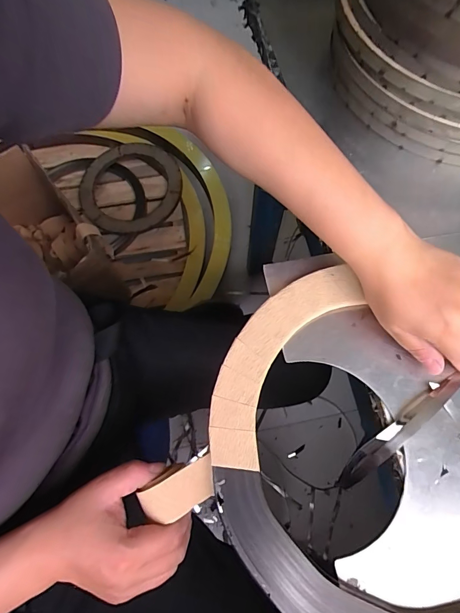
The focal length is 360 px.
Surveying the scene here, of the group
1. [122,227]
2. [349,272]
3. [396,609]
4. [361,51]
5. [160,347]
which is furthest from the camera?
[122,227]

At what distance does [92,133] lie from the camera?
125.1 cm

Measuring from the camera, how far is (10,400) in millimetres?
248

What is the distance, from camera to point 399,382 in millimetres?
322

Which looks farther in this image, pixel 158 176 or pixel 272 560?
pixel 158 176

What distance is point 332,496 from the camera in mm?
953

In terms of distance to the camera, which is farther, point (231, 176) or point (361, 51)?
point (231, 176)

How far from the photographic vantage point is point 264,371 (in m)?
0.32

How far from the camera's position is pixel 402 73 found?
0.36 meters

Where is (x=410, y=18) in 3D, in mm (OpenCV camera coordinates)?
(170, -270, 334)

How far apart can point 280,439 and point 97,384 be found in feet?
2.41

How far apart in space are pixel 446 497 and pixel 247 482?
6.48 inches

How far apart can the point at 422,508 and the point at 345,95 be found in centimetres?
45.0

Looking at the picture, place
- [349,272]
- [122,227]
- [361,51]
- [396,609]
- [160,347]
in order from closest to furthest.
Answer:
[396,609], [349,272], [361,51], [160,347], [122,227]

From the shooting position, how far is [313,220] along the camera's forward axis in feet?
0.98

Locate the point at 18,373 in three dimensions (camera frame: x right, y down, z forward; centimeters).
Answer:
(-14.9, 4.7, 25.0)

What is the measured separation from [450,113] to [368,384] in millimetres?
293

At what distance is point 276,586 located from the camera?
26.5 cm

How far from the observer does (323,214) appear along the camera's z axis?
290 millimetres

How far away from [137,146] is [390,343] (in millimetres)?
1144

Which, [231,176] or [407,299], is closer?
[407,299]

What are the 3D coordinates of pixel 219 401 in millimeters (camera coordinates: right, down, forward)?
(-9, 83, 310)

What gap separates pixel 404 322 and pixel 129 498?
0.892 ft
